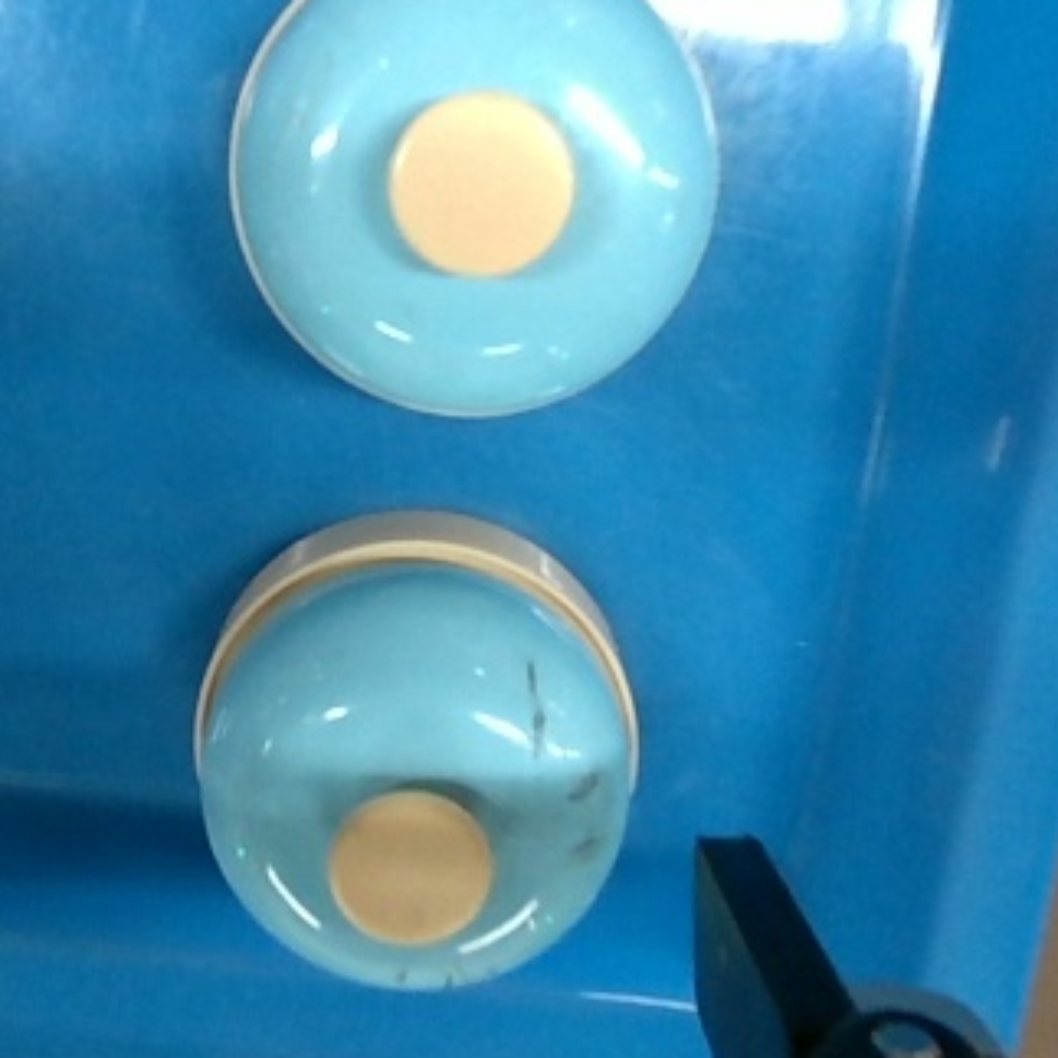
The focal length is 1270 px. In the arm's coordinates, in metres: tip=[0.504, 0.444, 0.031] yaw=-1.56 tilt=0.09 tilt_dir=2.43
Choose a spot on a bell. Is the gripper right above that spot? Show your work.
Bell: at (414, 784)
Going straight down, the gripper lands at: (320, 862)
Gap right in the image ≈ 0.012 m
Gap up in the image ≈ 0.014 m
Image right, in the arm's axes = (cos(yaw), sin(yaw)) = (cos(-1.56), sin(-1.56)) = (0.011, -1.000)
Image up, in the arm's axes = (-sin(yaw), cos(yaw)) = (1.000, 0.011)
Move = gap right * image right + gap up * image up = 0.012 * (0.011, -1.000) + 0.014 * (1.000, 0.011) = (0.014, -0.012) m
Target = tip + move = (0.504, 0.444) + (0.014, -0.012) = (0.518, 0.432) m
Distance to move = sqrt(0.014^2 + (-0.012)^2) = 0.018 m
Lined up (within 0.02 m)? 0.018 < 0.02, so yes
